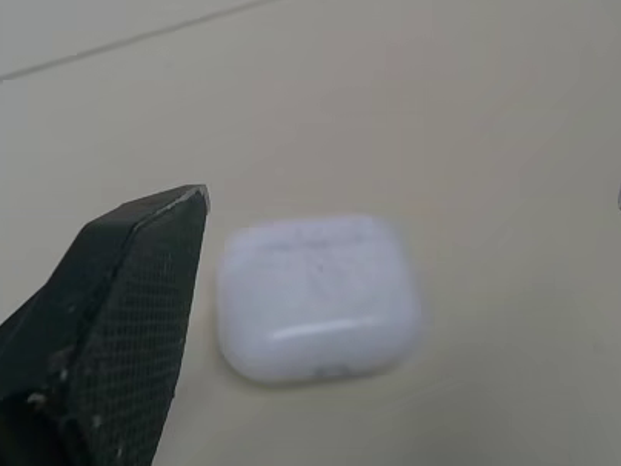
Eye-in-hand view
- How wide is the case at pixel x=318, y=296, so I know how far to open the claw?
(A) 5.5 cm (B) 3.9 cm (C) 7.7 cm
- A
